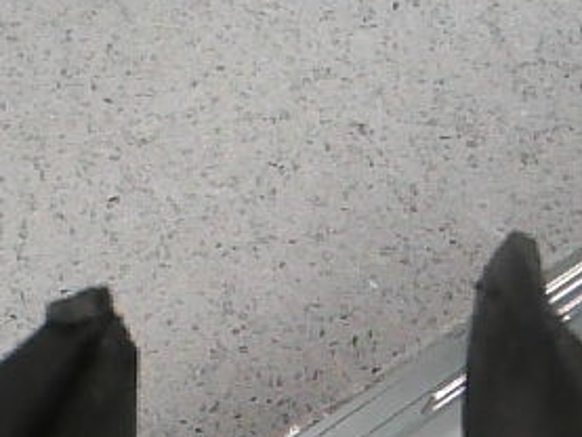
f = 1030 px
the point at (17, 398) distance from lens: 3.7 inches
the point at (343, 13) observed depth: 14.9 inches
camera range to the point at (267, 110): 14.4 inches
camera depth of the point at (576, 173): 14.1 inches
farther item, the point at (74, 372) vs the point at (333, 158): The point at (333, 158)
